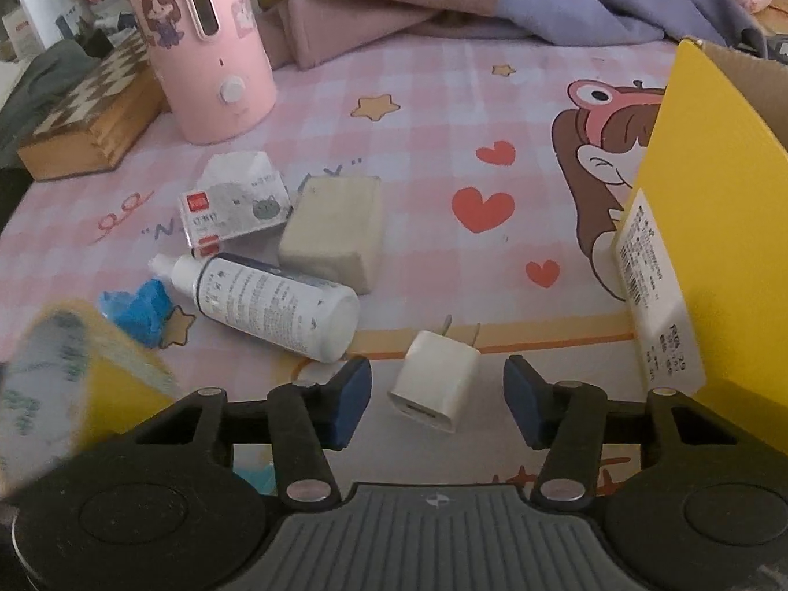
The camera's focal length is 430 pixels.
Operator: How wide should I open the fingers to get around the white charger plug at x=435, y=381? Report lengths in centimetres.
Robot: Around 2.6 centimetres across.
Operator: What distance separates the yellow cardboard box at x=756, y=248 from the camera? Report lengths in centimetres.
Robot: About 9.4 centimetres from the camera.
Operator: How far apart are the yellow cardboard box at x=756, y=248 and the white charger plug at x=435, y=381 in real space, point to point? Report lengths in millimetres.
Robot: approx 114 millimetres
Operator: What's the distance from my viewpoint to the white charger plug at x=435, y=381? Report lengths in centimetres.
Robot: It's about 15.1 centimetres away.
